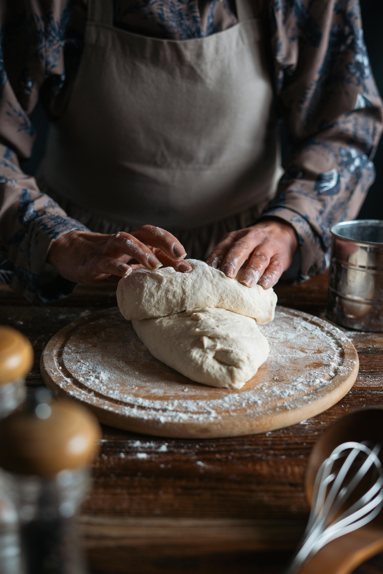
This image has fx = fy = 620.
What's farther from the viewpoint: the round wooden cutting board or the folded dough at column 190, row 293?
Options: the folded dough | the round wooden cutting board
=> the folded dough
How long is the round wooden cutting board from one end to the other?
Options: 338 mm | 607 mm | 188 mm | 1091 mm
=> 338 mm
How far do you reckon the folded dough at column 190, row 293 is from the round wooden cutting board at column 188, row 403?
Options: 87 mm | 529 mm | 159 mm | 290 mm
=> 159 mm
